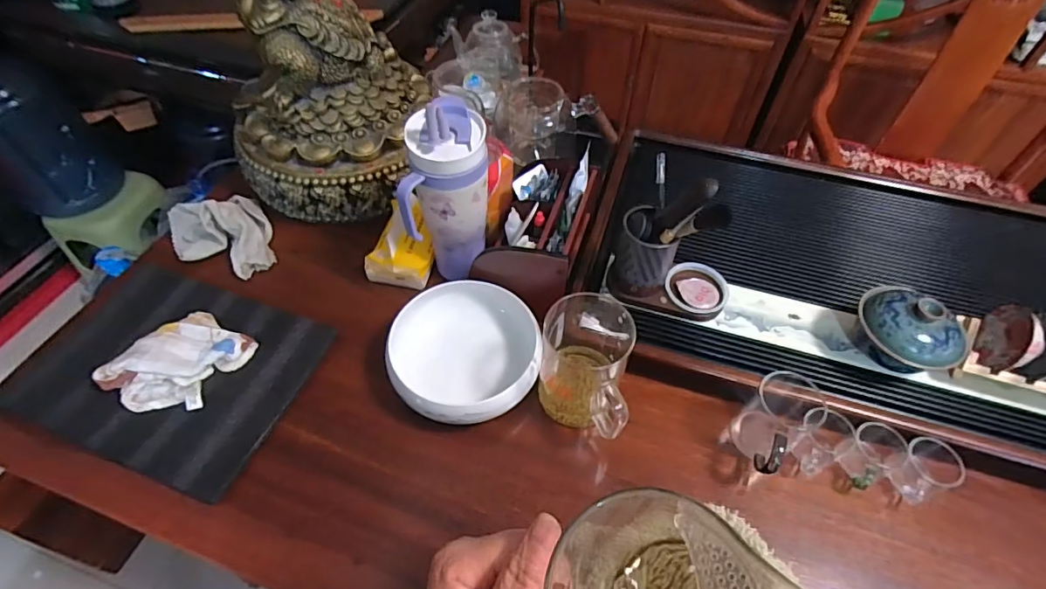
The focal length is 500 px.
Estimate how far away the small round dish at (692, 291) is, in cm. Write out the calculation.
Opposite edges: (665, 291), (729, 291)
Real size ≈ 8.7 cm
Size in pixels = 729 - 665 = 64 px
Distance from the camera = focal length × real size / size in pixels = 500 × 8.7 / 64 = 68.0 cm
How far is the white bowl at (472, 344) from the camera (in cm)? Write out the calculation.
Opposite edges: (384, 351), (542, 351)
Real size ≈ 19.8 cm
Size in pixels = 542 - 384 = 158 px
Distance from the camera = focal length × real size / size in pixels = 500 × 19.8 / 158 = 62.7 cm
